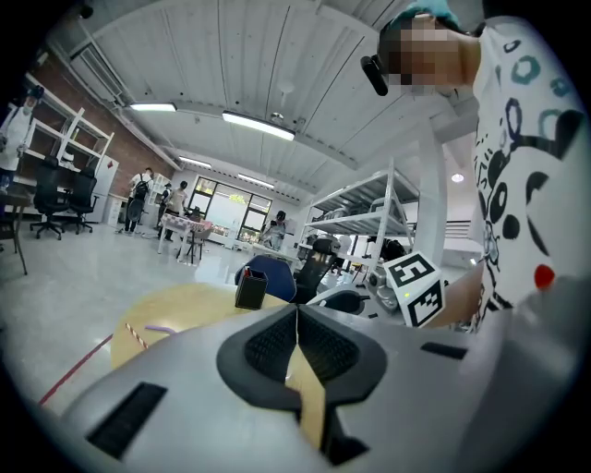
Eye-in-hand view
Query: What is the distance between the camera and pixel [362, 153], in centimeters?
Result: ~227.8 centimeters
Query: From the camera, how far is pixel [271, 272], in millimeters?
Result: ~1050 millimeters
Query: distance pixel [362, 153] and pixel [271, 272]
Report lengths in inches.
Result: ~104.7 inches
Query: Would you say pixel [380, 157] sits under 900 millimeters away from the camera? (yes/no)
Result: No
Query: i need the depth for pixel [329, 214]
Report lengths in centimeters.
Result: ~230.0 centimeters
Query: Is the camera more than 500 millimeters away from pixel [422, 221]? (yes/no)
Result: Yes
